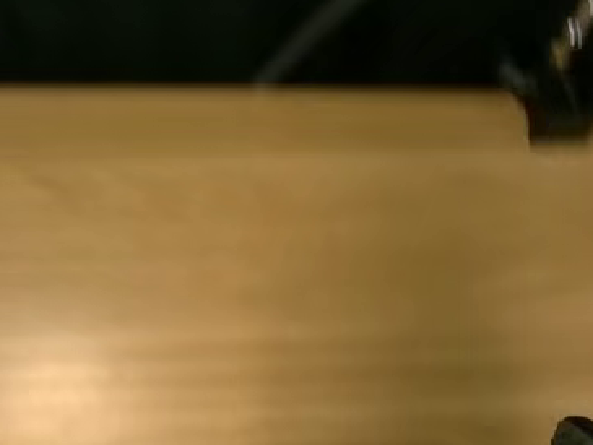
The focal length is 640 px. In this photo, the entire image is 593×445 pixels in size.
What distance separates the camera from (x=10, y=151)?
17.14 inches

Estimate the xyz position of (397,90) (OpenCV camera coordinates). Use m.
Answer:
(0.086, -0.114, 0.561)

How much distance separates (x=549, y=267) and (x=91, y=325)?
300 mm

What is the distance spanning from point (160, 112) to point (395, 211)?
0.18m

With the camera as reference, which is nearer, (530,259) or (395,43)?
(530,259)

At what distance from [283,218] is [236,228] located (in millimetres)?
33

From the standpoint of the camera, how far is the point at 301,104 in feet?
1.58

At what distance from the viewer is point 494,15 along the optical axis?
1.771ft

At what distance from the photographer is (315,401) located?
373 mm

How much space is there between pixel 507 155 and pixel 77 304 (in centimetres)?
32.0

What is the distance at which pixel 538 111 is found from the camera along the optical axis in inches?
18.64

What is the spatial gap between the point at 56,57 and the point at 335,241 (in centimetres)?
29.7

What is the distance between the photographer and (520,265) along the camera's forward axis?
433 millimetres

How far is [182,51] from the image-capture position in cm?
54.3

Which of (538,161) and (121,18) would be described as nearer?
(538,161)

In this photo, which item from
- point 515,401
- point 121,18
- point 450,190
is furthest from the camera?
point 121,18

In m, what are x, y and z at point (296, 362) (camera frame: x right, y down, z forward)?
(0.000, 0.085, 0.383)

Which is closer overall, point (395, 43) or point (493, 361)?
point (493, 361)

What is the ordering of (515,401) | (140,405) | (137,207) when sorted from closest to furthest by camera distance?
(140,405) → (515,401) → (137,207)

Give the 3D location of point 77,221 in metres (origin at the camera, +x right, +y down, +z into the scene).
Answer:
(-0.147, -0.001, 0.414)

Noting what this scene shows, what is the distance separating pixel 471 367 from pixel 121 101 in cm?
30.6

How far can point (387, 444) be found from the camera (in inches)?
14.41

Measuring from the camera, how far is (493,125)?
490 millimetres
